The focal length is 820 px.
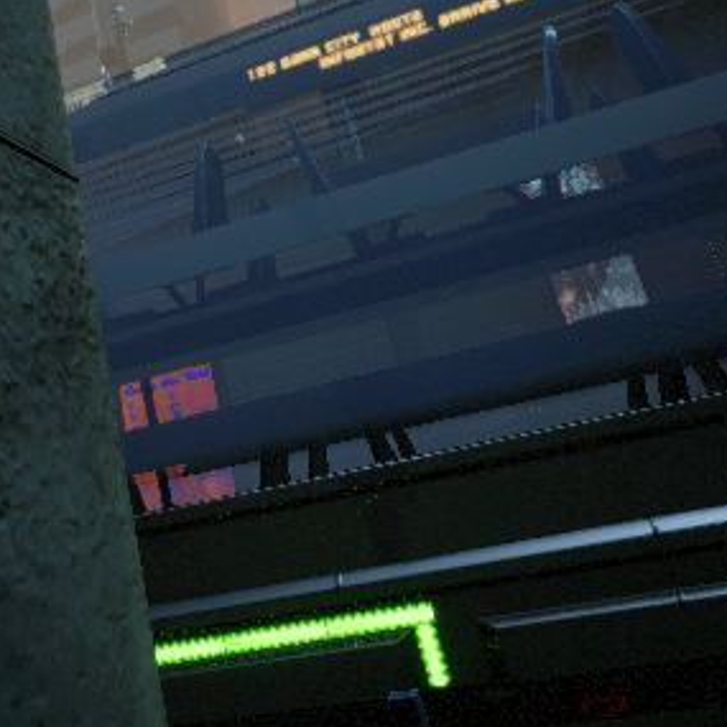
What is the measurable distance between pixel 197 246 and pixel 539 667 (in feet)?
8.32

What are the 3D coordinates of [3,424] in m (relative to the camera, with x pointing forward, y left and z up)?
(1.52, 0.70, -0.12)

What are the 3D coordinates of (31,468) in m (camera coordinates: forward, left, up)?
(1.59, 0.66, -0.21)

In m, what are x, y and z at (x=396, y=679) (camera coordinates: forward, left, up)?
(3.96, -0.09, -1.34)

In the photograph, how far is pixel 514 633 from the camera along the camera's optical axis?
12.8 ft

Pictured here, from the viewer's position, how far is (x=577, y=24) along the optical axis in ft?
125

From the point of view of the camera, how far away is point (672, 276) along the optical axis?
2742 centimetres

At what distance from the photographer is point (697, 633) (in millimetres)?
3809

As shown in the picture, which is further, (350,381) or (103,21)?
(103,21)

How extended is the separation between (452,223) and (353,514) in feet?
83.0

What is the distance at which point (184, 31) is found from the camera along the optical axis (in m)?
46.1

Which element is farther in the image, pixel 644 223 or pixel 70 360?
pixel 644 223

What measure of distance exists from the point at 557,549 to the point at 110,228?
2992 centimetres

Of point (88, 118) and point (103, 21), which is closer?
point (88, 118)

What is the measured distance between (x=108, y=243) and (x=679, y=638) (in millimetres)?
29840

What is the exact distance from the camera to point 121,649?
71.3 inches

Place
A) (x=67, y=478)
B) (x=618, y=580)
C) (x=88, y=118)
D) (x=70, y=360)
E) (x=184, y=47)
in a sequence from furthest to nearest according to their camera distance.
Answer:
(x=184, y=47), (x=88, y=118), (x=618, y=580), (x=70, y=360), (x=67, y=478)

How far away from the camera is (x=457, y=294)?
18.2 ft

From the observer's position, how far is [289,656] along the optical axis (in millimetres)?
4020

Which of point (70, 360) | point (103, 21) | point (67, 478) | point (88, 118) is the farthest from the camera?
point (103, 21)

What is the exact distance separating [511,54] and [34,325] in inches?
1687

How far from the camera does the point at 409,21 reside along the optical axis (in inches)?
171

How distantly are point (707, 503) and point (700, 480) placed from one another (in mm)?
91
